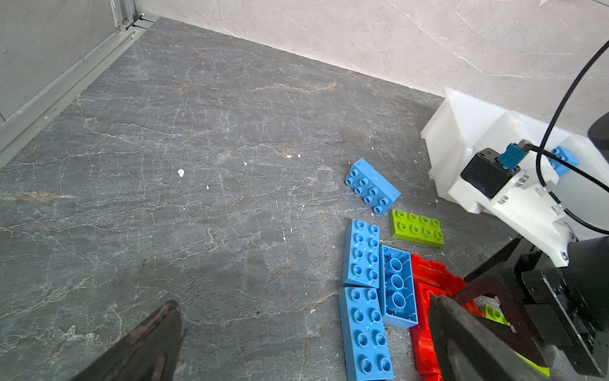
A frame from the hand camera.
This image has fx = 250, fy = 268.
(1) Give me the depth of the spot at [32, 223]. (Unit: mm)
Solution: 221 mm.
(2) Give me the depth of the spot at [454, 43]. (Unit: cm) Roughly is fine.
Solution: 51 cm.
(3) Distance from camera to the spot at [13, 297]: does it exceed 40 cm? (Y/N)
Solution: N.
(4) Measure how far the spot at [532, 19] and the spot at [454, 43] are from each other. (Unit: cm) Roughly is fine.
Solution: 14 cm.
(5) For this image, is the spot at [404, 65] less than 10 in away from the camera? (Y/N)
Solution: N.
